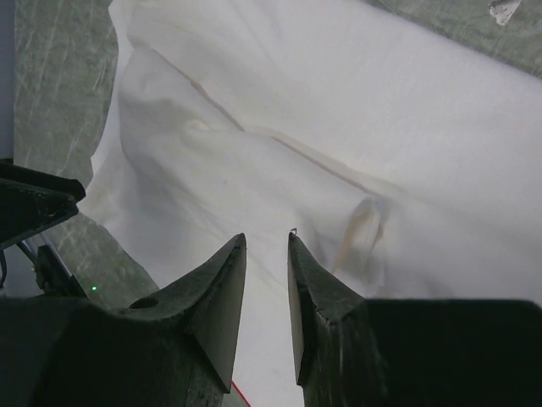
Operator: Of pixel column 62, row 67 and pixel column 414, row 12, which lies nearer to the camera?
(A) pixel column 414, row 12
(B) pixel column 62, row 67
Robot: A
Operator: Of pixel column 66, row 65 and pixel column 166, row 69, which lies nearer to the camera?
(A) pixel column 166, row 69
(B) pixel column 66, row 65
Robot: A
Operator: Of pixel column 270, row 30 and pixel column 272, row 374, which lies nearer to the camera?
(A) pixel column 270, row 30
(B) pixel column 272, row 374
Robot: A
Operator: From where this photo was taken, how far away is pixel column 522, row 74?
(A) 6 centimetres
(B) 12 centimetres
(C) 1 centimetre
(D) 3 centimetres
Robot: B
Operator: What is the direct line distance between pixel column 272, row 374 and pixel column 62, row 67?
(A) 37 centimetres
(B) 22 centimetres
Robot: A
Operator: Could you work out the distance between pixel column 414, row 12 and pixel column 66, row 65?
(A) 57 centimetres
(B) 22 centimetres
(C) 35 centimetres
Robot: C
